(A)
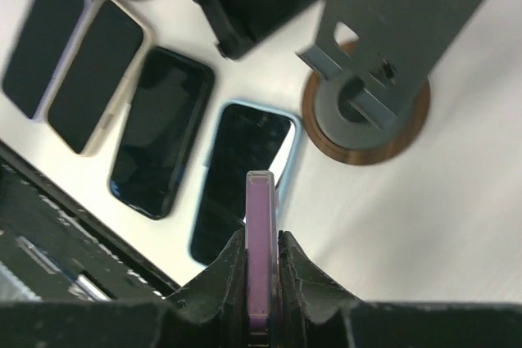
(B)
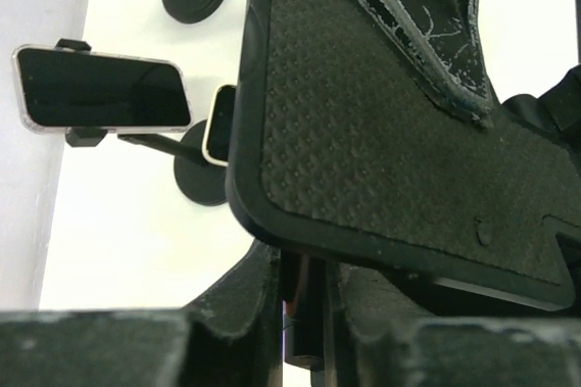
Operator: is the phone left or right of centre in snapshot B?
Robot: left
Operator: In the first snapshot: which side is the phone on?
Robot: left
